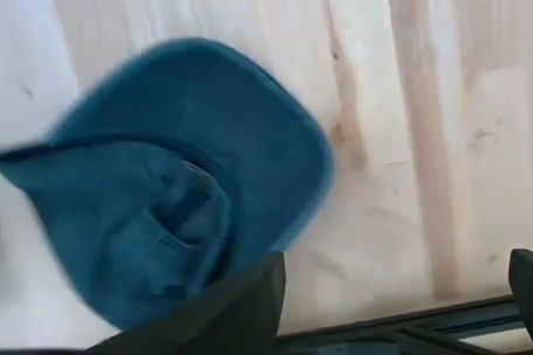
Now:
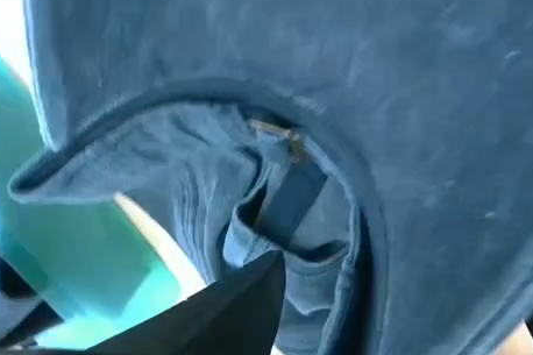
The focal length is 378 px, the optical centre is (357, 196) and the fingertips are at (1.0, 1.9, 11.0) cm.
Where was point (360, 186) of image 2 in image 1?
[234, 201]
